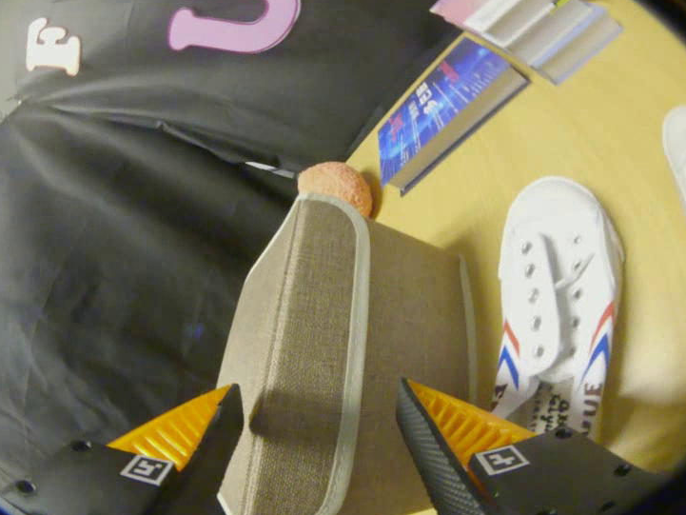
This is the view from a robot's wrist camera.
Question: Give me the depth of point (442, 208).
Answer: 0.361 m

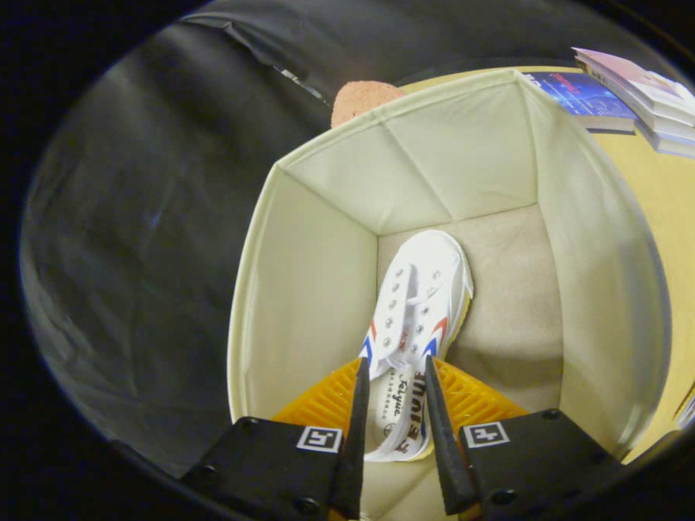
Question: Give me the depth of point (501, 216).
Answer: 0.187 m

